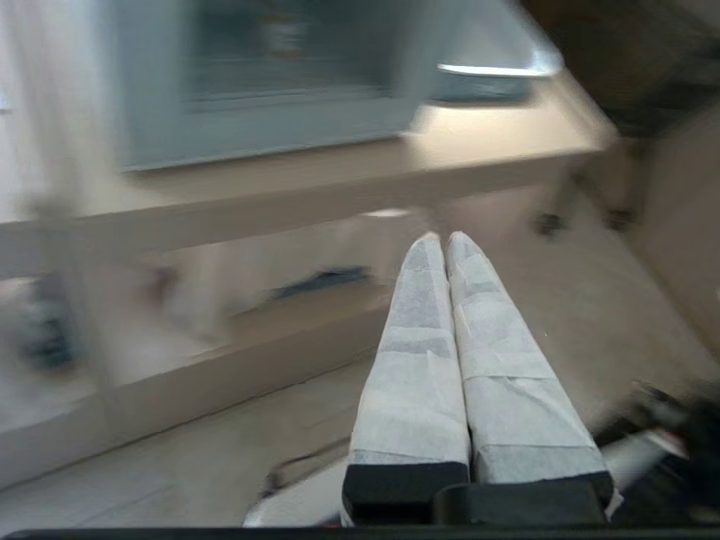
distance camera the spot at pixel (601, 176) 229.0 cm
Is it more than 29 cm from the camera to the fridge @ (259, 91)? yes
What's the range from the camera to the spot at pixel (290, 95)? 52.8 cm
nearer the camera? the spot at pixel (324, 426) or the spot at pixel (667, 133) the spot at pixel (324, 426)
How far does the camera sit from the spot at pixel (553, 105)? 88.6 cm
